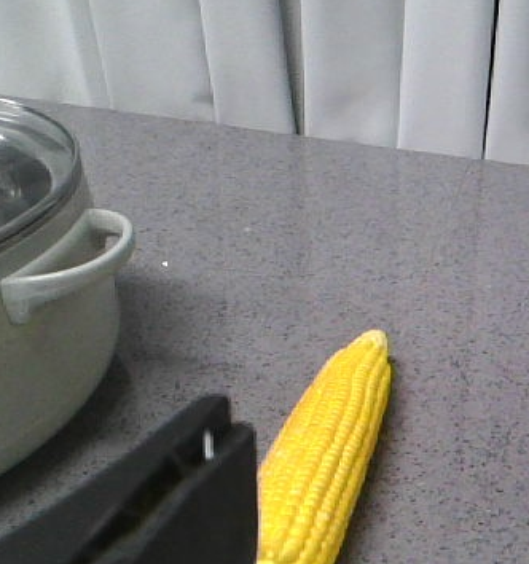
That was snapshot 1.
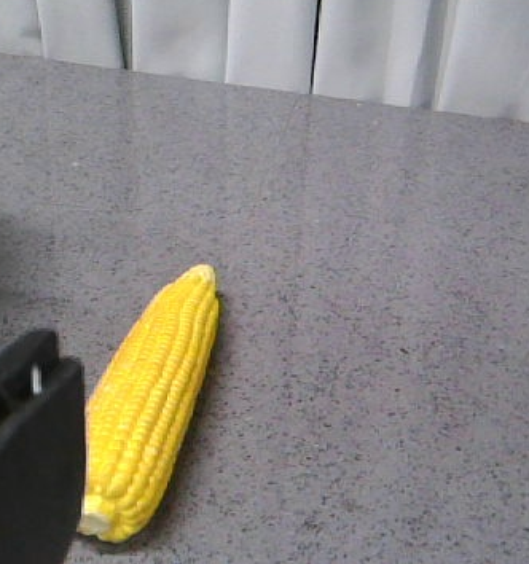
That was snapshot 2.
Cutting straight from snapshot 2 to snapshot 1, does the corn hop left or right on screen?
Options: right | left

right

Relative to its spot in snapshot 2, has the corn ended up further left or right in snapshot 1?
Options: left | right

right

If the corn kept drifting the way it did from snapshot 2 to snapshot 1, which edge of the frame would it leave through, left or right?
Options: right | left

right

